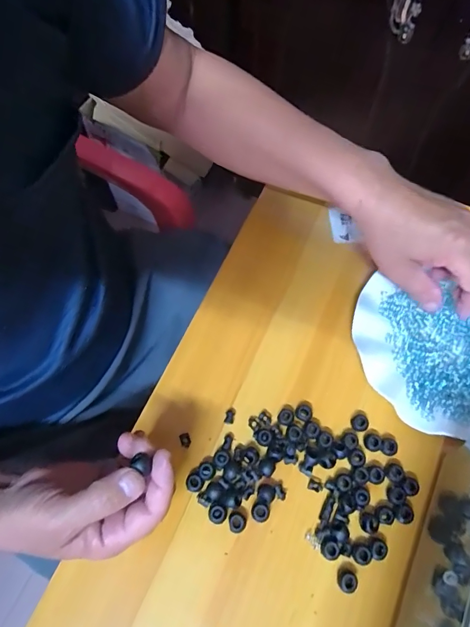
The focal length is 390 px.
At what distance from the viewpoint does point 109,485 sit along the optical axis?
0.261 metres

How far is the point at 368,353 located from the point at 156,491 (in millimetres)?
224

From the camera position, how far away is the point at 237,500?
33.2 cm

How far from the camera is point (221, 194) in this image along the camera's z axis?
1052 mm

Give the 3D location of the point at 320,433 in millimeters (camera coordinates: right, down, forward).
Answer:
(78, 109, 360)

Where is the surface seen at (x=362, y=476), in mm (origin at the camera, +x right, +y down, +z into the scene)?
(110, 141, 340)

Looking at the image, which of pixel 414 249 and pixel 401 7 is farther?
pixel 401 7

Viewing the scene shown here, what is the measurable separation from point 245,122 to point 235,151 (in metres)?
0.027

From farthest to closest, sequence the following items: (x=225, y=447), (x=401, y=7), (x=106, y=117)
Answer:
(x=106, y=117)
(x=401, y=7)
(x=225, y=447)

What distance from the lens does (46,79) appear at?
235mm

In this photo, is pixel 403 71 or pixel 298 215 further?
pixel 403 71

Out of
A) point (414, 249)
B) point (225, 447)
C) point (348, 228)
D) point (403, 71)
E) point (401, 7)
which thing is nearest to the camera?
point (414, 249)

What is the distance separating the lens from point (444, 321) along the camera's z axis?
39.6cm

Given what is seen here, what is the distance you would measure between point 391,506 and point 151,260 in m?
0.367

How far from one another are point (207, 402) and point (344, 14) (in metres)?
0.619

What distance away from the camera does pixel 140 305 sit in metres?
0.489

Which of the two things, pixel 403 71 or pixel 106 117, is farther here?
pixel 106 117

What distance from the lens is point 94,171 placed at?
503 mm

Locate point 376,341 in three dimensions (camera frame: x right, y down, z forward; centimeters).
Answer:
(13.9, 2.7, 38.5)

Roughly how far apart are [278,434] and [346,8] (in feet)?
2.071

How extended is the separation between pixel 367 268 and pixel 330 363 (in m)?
0.115

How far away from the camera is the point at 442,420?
345 mm

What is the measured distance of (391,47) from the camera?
0.624 m
